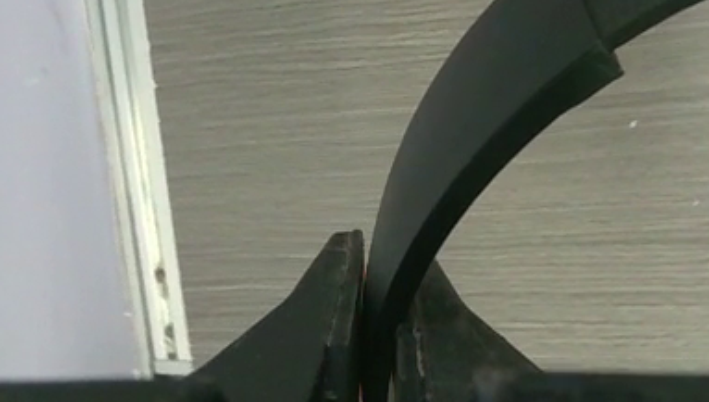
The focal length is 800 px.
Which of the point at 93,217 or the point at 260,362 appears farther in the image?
the point at 93,217

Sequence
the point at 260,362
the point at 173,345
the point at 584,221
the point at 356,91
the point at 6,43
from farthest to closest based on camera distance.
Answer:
the point at 173,345, the point at 6,43, the point at 356,91, the point at 584,221, the point at 260,362

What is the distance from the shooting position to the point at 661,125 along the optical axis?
361 mm

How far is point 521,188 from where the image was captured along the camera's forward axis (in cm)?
39.4

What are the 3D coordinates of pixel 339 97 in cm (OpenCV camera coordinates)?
(-0.7, -5.6, 42.6)

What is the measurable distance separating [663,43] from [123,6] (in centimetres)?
31.8

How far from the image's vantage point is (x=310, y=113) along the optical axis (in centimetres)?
43.5

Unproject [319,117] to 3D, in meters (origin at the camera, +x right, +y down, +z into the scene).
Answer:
(-0.019, -0.045, 0.433)

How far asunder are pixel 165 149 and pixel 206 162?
0.096 ft

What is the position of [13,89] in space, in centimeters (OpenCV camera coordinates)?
(-20.7, -6.8, 49.3)

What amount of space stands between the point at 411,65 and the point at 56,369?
30.1cm

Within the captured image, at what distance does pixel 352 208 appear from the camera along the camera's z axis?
43.4 centimetres

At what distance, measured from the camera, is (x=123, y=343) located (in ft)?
1.882

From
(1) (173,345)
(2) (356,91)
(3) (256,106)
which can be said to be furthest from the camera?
(1) (173,345)

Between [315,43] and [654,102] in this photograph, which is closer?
[654,102]

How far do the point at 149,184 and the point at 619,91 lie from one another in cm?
29.6

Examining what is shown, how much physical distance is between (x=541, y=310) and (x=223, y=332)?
19.4cm

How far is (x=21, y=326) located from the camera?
493 millimetres

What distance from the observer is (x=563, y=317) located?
39.8 cm

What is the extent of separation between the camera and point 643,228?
37.3cm

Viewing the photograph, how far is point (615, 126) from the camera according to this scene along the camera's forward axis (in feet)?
1.211

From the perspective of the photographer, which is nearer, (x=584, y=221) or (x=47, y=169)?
(x=584, y=221)

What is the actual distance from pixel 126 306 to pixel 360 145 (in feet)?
0.774
